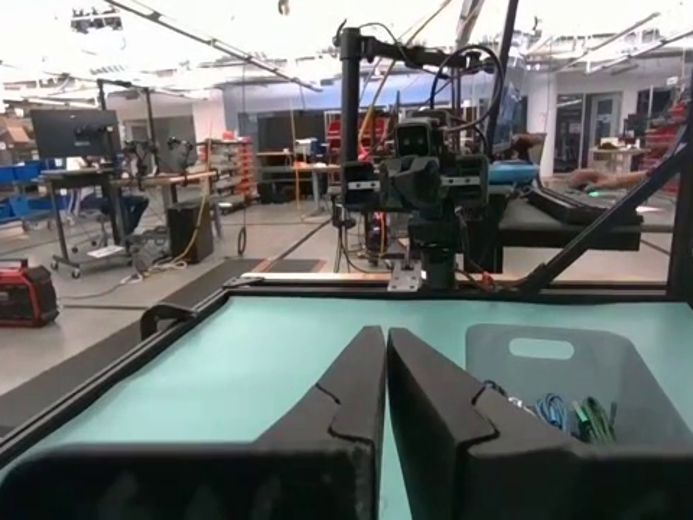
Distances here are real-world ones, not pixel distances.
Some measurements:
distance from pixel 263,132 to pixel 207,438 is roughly 4.650 m
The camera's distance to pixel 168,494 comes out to 0.035 m.
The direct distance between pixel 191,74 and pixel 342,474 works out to 5.270 m.
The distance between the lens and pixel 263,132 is 4.754 m.
